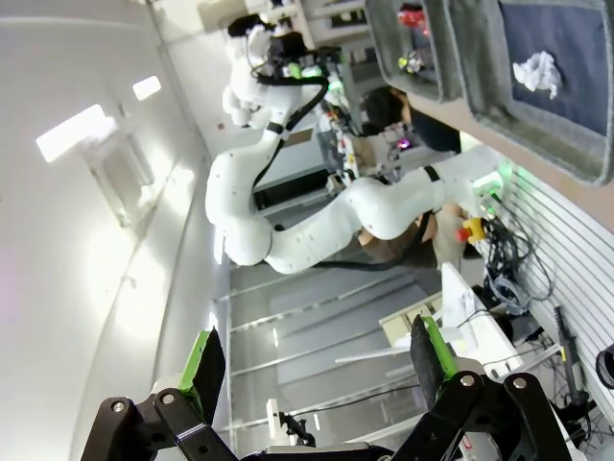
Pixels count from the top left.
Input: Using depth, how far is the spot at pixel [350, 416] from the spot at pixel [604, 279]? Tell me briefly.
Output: Best guess: 2.82 m.
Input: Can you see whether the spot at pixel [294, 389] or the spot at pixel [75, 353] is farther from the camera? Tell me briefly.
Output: That would be the spot at pixel [294, 389].
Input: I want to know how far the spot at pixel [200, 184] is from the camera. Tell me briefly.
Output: 4.71 m, roughly.
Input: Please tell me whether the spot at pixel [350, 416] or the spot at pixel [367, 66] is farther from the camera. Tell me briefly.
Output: The spot at pixel [350, 416], by depth.
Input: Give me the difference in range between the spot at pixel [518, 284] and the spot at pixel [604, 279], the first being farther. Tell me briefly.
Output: Depth difference is 0.37 m.
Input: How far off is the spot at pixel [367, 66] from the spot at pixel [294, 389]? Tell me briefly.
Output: It's about 2.84 m.
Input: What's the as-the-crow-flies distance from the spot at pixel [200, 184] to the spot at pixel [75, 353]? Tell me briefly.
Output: My estimate is 3.47 m.
